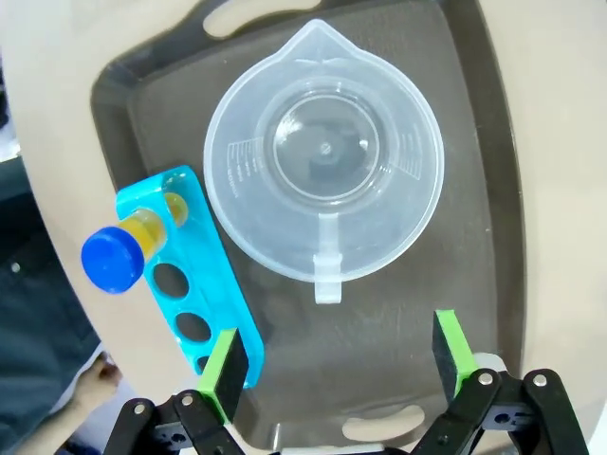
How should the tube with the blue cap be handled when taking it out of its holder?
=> Grip it by the cap and pull straight out gently.
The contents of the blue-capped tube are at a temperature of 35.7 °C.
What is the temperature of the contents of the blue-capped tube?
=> The contents of the blue-capped tube are at 35.7 °C.
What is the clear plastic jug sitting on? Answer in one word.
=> Tray
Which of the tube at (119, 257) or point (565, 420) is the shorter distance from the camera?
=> Point (565, 420)
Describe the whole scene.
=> A dark grey tray with cut-out handles sits on a pale table, holding a translucent plastic measuring jug and a bright blue rack with a blue-capped tube of yellow contents. Two black gripper fingers with green edges reach in from the bottom of the view. Part of a person in dark clothing is visible at the left.
